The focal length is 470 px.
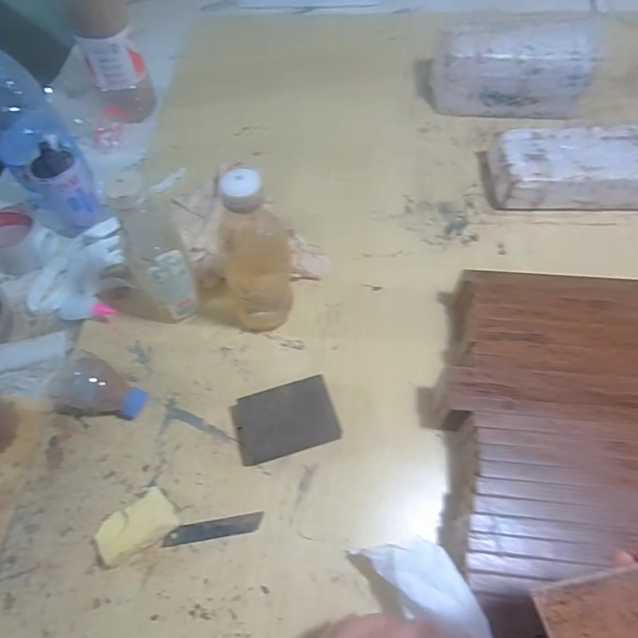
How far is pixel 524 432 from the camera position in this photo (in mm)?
458

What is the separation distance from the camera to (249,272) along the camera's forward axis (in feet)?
1.588

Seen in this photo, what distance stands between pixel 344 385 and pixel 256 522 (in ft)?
0.570

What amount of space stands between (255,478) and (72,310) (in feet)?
1.067

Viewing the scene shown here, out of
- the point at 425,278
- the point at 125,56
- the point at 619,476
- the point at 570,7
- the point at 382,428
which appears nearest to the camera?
the point at 619,476

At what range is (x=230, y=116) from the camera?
802mm

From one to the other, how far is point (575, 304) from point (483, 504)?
24.2 centimetres

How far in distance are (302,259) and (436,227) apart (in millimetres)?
194

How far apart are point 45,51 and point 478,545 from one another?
1.519 m

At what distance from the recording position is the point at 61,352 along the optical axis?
1.895 ft

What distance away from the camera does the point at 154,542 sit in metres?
0.454

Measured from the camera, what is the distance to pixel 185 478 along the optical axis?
49.0 centimetres

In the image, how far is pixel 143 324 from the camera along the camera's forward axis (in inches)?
22.85

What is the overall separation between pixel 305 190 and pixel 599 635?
589 mm

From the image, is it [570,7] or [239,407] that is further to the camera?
[570,7]

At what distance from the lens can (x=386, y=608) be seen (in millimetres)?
434

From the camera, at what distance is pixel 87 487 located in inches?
19.00

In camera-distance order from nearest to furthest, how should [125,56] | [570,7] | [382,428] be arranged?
1. [382,428]
2. [125,56]
3. [570,7]

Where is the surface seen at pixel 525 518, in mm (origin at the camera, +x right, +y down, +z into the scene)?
(176, 173, 420)

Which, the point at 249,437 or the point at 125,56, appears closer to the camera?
the point at 249,437

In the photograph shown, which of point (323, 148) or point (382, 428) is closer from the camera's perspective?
point (382, 428)

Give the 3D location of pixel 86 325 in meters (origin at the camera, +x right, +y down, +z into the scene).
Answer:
(-0.299, 0.009, 0.586)

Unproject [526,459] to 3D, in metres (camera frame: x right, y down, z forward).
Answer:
(0.188, 0.129, 0.448)
